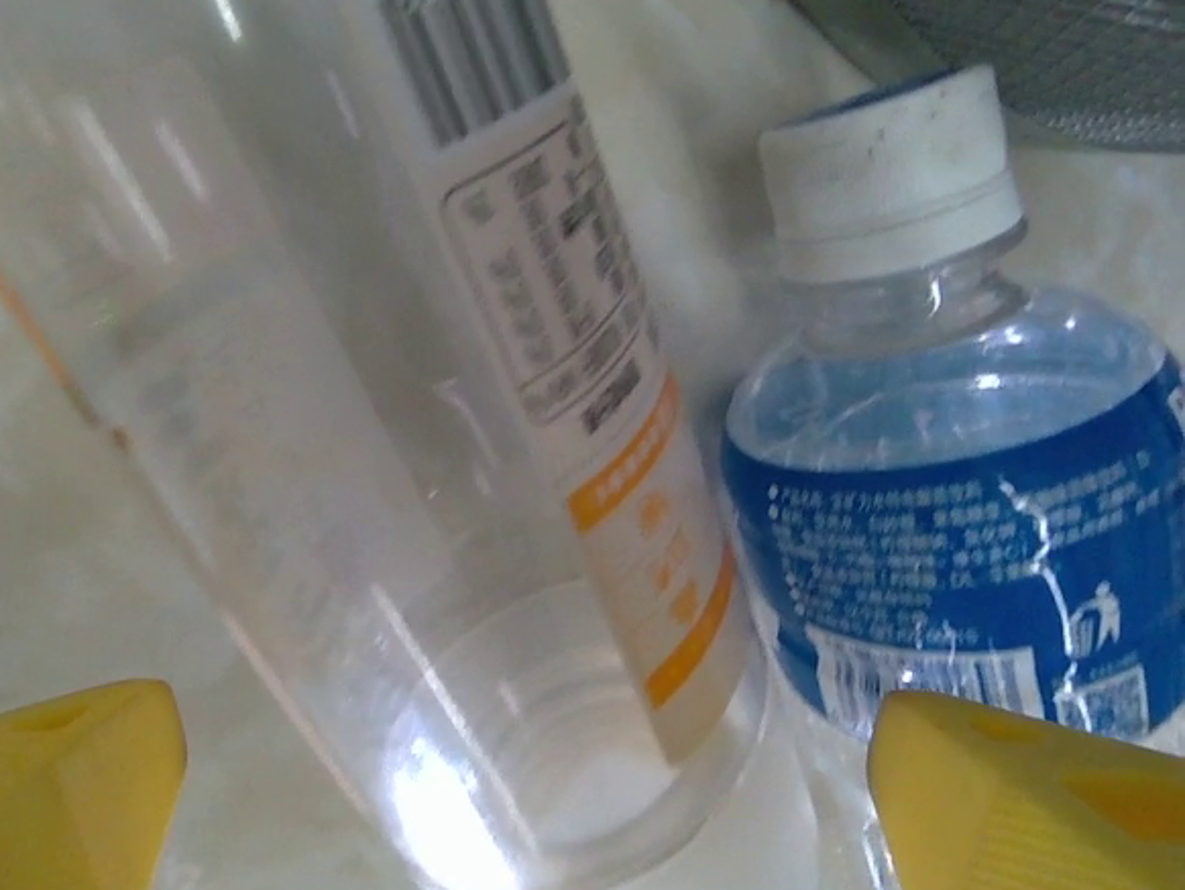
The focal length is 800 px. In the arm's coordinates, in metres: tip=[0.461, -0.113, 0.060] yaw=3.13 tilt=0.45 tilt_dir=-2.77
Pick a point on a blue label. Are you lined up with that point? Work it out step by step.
Blue label: at (1010, 579)
Spot straight below the gripper: (526, 726)
Error right in the image ≈ 0.056 m
Error up in the image ≈ 0.017 m
Image right, in the arm's axes = (cos(yaw), sin(yaw)) = (cos(3.13), sin(3.13)) = (-1.000, 0.012)
Image up, in the arm's axes = (-sin(yaw), cos(yaw)) = (-0.012, -1.000)
Move = error right * image right + error up * image up = 0.056 * (-1.000, 0.012) + 0.017 * (-0.012, -1.000) = (-0.056, -0.016) m
Target = tip + move = (0.461, -0.113) + (-0.056, -0.016) = (0.405, -0.129) m
Length of the move = sqrt((-0.056)^2 + (-0.016)^2) = 0.058 m
Lined up (within 0.02 m)? 0.058 >= 0.02, so no
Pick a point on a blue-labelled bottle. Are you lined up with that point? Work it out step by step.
Blue-labelled bottle: at (955, 449)
Spot straight below the gripper: (526, 726)
Error right in the image ≈ 0.052 m
Error up in the image ≈ 0.032 m
Image right, in the arm's axes = (cos(yaw), sin(yaw)) = (cos(3.13), sin(3.13)) = (-1.000, 0.012)
Image up, in the arm's axes = (-sin(yaw), cos(yaw)) = (-0.012, -1.000)
Move = error right * image right + error up * image up = 0.052 * (-1.000, 0.012) + 0.032 * (-0.012, -1.000) = (-0.052, -0.031) m
Target = tip + move = (0.461, -0.113) + (-0.052, -0.031) = (0.409, -0.144) m
Length of the move = sqrt((-0.052)^2 + (-0.031)^2) = 0.061 m
Lined up (within 0.02 m)? 0.061 >= 0.02, so no
